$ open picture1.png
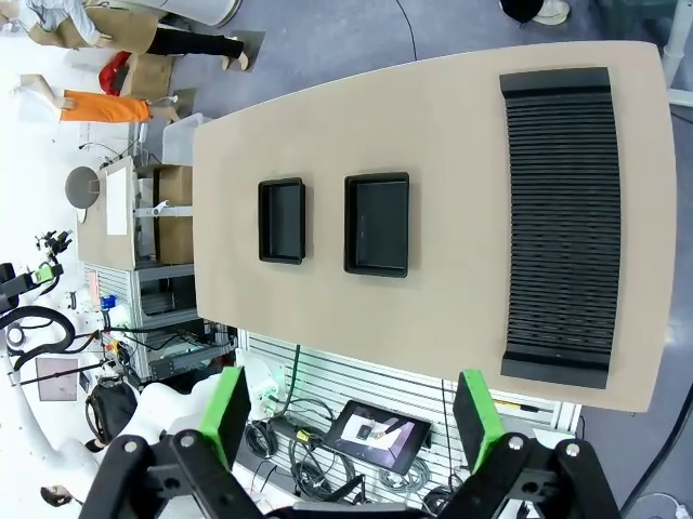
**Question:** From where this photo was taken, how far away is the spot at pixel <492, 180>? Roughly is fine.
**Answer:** approximately 603 mm

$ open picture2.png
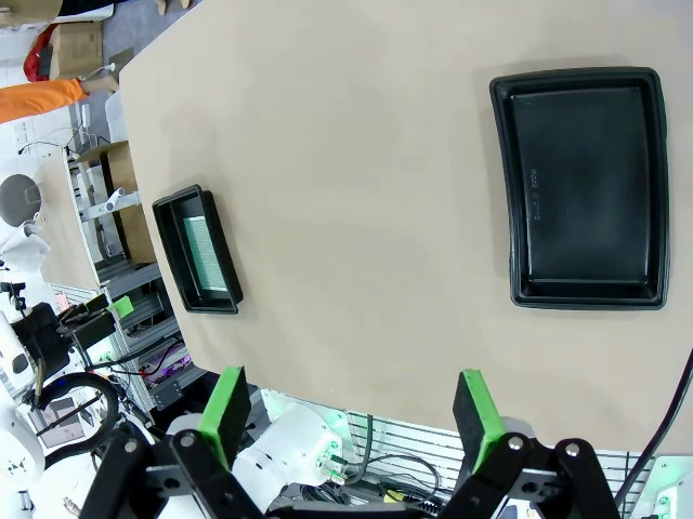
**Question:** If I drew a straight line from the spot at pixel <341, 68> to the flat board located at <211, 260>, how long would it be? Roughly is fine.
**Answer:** approximately 349 mm

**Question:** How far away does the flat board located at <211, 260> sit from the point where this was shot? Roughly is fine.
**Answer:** approximately 568 mm

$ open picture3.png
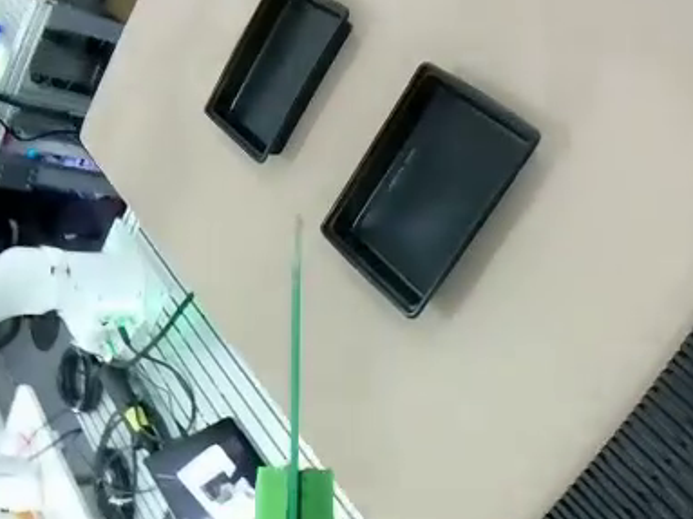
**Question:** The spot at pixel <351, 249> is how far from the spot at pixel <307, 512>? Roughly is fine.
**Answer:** approximately 480 mm

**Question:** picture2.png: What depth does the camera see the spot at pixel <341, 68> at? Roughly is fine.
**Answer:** approximately 352 mm

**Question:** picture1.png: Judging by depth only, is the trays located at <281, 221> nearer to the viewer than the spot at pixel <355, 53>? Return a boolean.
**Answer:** true

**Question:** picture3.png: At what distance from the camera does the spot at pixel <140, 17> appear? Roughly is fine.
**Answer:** approximately 957 mm

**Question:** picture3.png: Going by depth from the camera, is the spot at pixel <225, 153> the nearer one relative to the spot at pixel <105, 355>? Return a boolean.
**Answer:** true

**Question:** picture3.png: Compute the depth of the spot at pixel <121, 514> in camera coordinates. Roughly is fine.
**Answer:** approximately 1086 mm

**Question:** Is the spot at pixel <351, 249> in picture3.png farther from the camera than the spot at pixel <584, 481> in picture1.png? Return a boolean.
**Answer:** true

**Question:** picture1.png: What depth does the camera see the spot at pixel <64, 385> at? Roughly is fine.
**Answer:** approximately 2384 mm

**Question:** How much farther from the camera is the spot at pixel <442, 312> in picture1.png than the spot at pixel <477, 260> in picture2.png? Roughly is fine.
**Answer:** 334 mm

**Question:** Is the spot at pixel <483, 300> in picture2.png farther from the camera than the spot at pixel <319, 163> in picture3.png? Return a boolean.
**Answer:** false

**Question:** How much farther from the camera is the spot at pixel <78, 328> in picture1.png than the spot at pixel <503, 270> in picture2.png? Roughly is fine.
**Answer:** 1290 mm

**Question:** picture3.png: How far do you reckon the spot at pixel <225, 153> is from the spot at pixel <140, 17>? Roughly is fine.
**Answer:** approximately 365 mm

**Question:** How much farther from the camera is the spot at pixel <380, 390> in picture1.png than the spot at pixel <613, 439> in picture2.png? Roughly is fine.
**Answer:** 627 mm

